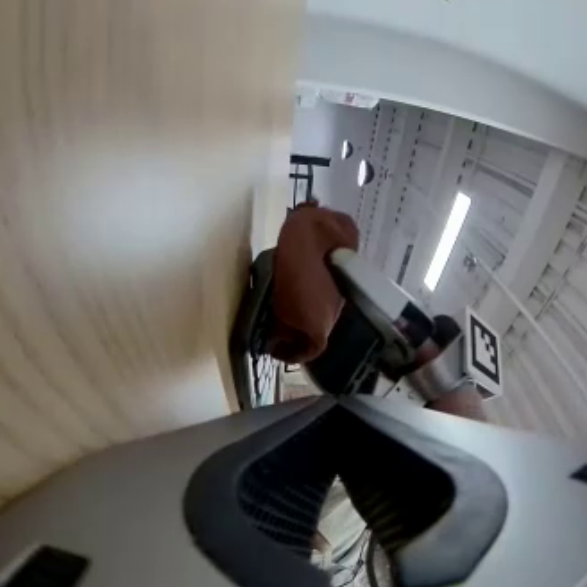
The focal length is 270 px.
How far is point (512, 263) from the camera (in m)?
2.12
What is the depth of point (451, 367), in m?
0.18
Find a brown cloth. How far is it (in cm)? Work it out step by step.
Location: (305, 296)
Edges: (274, 276), (338, 292)
Size in the image = √((338 − 274)² + (292 − 276)²) = 66 px
Real size ≈ 5.0 cm
Distance from the camera = focal length × real size / size in the image = 270 × 5.0 / 66 = 20.5 cm
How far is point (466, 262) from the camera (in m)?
2.52
